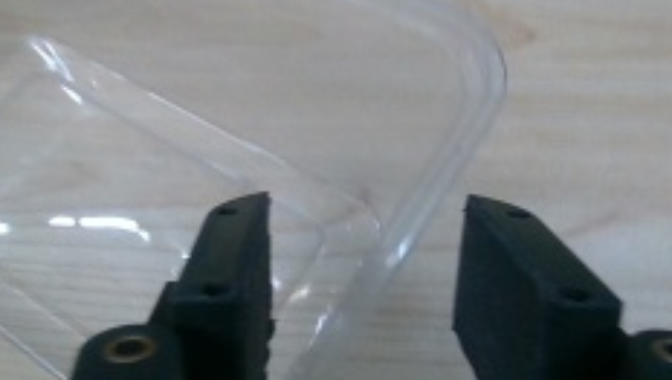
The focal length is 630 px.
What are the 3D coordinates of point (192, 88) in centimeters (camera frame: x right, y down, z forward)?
(-4.6, -3.2, 19.9)

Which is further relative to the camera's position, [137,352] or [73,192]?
[73,192]

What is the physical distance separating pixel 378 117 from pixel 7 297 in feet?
0.38

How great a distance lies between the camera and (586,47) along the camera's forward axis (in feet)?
0.66

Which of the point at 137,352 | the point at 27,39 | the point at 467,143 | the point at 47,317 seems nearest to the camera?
the point at 137,352

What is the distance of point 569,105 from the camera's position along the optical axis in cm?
19.2

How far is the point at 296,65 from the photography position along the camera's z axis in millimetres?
202

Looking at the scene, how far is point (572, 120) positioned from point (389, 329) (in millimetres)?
84

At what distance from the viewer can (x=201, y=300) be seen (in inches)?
2.88

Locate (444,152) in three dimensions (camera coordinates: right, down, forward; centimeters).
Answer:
(3.1, -1.1, 18.5)

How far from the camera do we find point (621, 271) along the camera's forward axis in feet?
0.55

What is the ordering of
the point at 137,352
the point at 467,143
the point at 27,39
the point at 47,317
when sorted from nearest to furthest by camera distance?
the point at 137,352
the point at 47,317
the point at 467,143
the point at 27,39

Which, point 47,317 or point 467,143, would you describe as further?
point 467,143

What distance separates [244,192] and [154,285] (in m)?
0.04

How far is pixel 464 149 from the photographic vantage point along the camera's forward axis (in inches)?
7.30

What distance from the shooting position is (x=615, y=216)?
0.17 meters

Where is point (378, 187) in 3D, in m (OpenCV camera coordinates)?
(0.012, -0.001, 0.180)

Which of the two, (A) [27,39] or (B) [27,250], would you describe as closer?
(B) [27,250]

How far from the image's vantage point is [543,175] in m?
0.18

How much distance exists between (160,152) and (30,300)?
5.6 centimetres

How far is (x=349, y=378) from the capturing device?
6.07 inches

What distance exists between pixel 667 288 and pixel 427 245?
0.201 feet

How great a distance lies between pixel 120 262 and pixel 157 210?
1.8 cm
